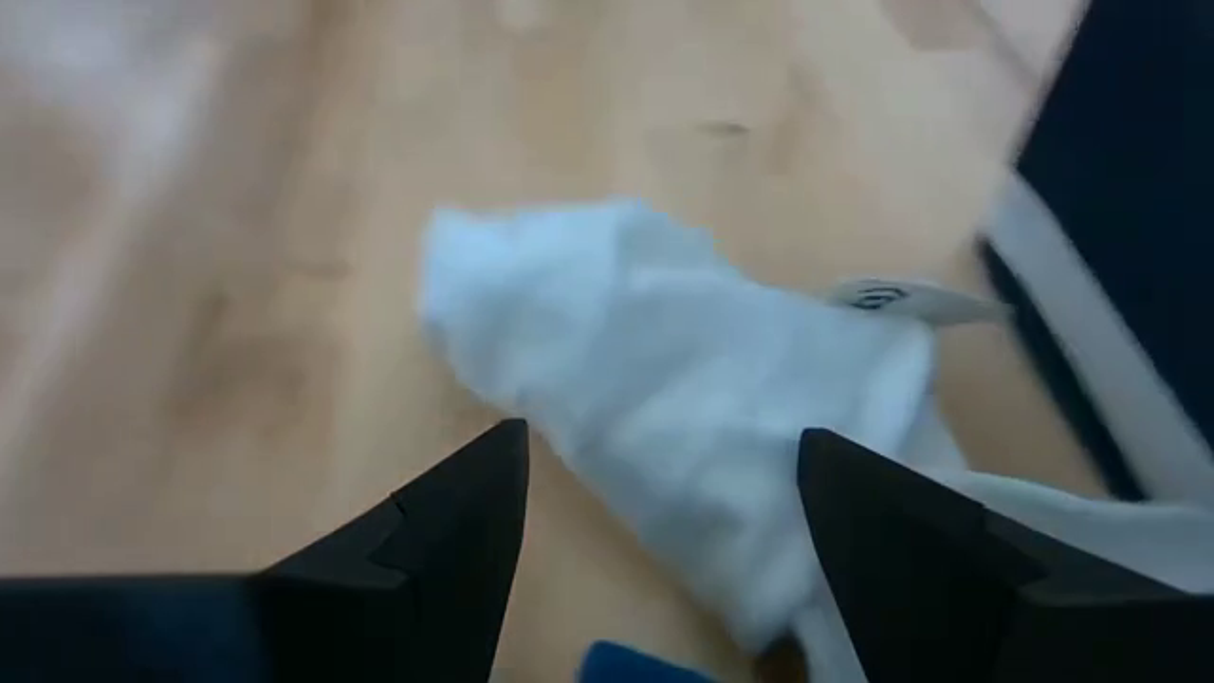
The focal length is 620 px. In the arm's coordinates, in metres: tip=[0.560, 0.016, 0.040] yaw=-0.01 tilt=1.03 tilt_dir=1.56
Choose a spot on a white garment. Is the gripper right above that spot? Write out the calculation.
White garment: pixel (706, 418)
Going straight down, the gripper lands at: (662, 492)
Offset right in the picture ≈ 0.009 m
Offset up in the picture ≈ 0.013 m
Picture right, in the arm's axes = (cos(yaw), sin(yaw)) = (cos(-0.01), sin(-0.01)) = (1.000, -0.010)
Picture up, in the arm's axes = (-sin(yaw), cos(yaw)) = (0.010, 1.000)
Move = offset right × picture right + offset up × picture up = 0.009 × (1.000, -0.010) + 0.013 × (0.010, 1.000) = (0.009, 0.013) m
New position = tip + move = (0.560, 0.016) + (0.009, 0.013) = (0.569, 0.029) m
Distance to move = √(0.009² + 0.013²) = 0.016 m
Lined up (within 0.02 m)? 0.016 < 0.02, so yes
